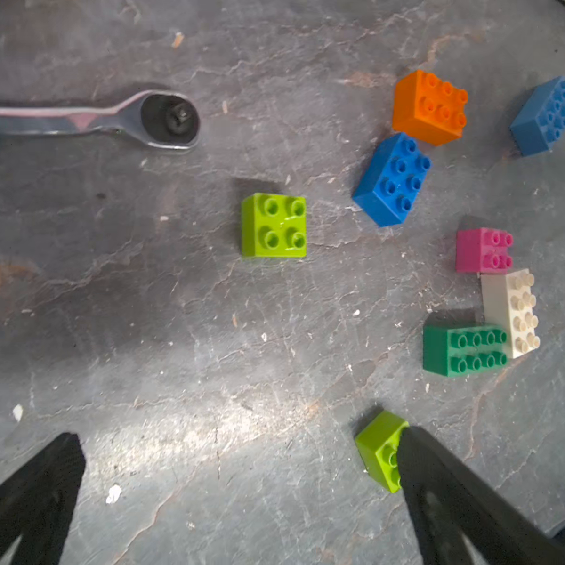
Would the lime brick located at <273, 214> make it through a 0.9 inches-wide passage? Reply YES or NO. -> NO
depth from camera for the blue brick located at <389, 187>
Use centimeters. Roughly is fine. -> 20 centimeters
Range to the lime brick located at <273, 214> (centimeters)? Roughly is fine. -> 16 centimeters
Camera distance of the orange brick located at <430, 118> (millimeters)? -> 217 millimeters
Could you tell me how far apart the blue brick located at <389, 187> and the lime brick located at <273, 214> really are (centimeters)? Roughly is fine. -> 9 centimeters
